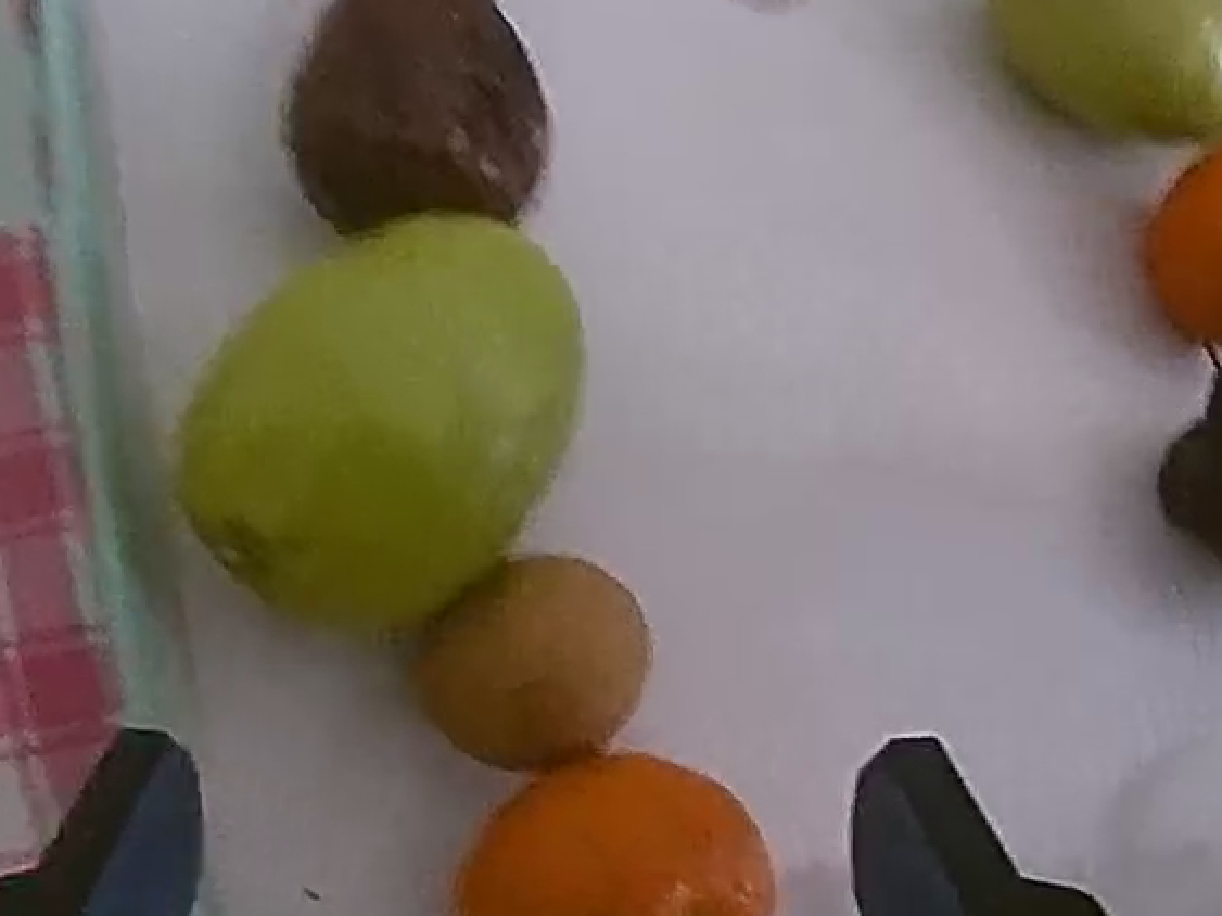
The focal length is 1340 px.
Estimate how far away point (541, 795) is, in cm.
14.2
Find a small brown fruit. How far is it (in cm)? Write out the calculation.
Pixel: (532, 673)
Opposite edges: (457, 745), (620, 583)
Apparent size = sqrt((620 - 457)^2 + (745 - 583)^2) = 230 px
Real size ≈ 2.6 cm
Distance = focal length * real size / apparent size = 1340 * 2.6 / 230 = 15.1 cm
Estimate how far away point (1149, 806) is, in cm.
18.4
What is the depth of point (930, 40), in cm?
21.7
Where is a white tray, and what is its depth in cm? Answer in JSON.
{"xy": [882, 370], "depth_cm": 19.4}
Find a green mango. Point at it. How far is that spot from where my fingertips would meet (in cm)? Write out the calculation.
Where the fingertips would meet: pixel (512, 751), depth ≈ 13.1 cm
Green mango: pixel (376, 428), depth ≈ 13.6 cm
Forward = object depth - fingertip depth = 13.6 - 13.1 = 0.5 cm
Right of the fingertips ≈ -1.4 cm
Down from the fingertips ≈ -3.2 cm
Straight-line distance = sqrt(forward^2 + right^2 + down^2) = sqrt(0.5^2 + (-1.4)^2 + (-3.2)^2) = 3.5 cm
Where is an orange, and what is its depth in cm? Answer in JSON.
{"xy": [617, 888], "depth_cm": 13.4}
